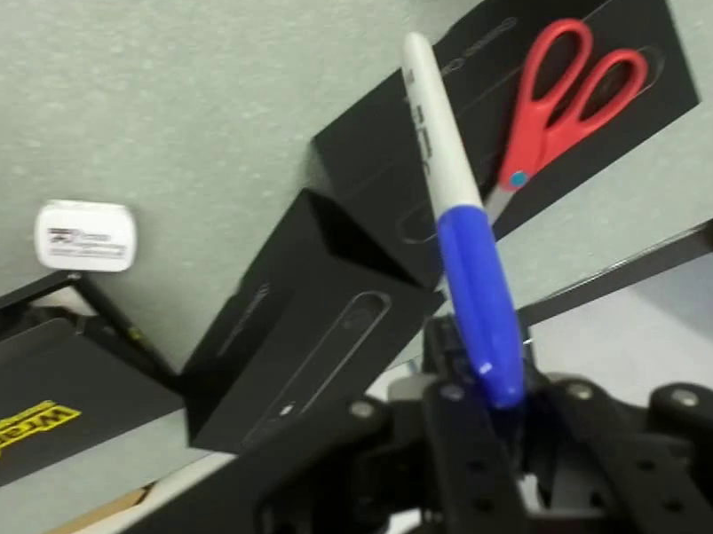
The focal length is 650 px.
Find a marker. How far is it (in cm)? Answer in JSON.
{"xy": [486, 320], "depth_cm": 14.0}
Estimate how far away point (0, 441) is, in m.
0.507
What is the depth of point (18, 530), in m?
0.661
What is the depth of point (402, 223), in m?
0.399
